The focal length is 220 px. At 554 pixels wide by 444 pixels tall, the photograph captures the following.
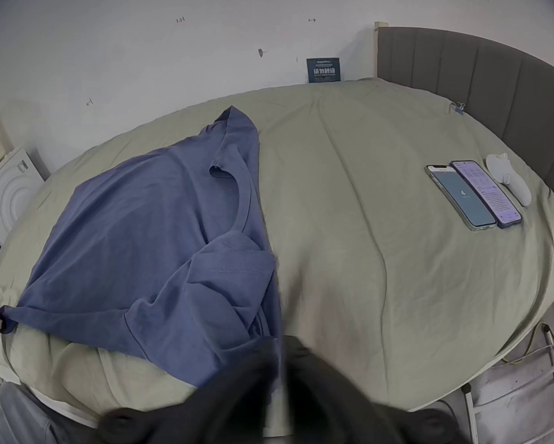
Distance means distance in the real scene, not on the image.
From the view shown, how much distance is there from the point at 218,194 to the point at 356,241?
0.20m

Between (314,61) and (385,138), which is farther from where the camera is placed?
(314,61)

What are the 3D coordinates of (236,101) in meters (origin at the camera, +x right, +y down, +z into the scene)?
(-0.153, -0.471, 0.758)

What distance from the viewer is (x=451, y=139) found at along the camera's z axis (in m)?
0.38

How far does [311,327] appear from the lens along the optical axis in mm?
172

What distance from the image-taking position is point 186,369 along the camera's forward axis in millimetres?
135

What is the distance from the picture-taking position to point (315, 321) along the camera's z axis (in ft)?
0.58

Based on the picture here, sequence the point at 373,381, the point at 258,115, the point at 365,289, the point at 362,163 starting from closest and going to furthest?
the point at 373,381 < the point at 365,289 < the point at 362,163 < the point at 258,115

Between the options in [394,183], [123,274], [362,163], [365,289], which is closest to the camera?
[365,289]

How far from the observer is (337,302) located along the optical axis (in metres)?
0.19

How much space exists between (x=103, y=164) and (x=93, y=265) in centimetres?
53.2

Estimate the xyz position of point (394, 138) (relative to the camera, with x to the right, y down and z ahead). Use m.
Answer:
(0.239, -0.176, 0.386)

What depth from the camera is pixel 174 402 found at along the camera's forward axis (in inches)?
5.03

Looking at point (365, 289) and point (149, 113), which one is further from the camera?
point (149, 113)

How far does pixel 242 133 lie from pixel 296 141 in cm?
11.1

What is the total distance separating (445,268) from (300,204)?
19.6 cm

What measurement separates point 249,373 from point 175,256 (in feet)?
0.70

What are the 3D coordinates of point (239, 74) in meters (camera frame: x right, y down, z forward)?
(-0.184, -0.746, 0.930)

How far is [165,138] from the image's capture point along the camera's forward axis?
57.5 cm

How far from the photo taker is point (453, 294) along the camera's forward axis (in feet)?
0.55

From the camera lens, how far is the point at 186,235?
0.27 metres

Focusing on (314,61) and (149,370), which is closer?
(149,370)

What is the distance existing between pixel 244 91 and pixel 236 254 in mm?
1071
